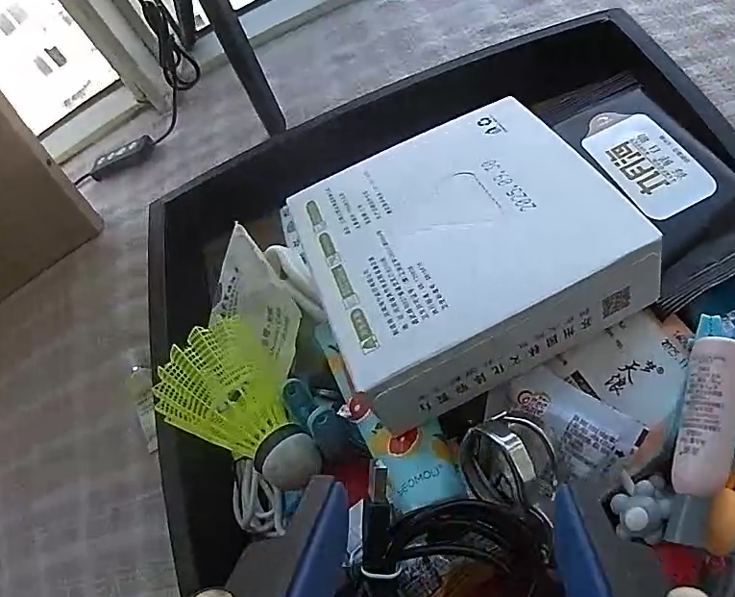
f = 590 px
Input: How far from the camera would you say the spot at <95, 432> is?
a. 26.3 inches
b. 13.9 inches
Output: b. 13.9 inches
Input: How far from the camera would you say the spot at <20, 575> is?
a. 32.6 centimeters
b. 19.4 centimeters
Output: a. 32.6 centimeters
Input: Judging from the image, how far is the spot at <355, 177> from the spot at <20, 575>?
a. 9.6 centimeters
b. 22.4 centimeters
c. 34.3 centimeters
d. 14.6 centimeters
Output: c. 34.3 centimeters
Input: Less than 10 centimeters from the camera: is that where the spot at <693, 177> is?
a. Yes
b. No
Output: b. No
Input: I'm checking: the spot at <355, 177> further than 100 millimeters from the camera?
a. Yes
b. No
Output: a. Yes
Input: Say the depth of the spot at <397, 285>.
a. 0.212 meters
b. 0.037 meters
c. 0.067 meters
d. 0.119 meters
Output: a. 0.212 meters
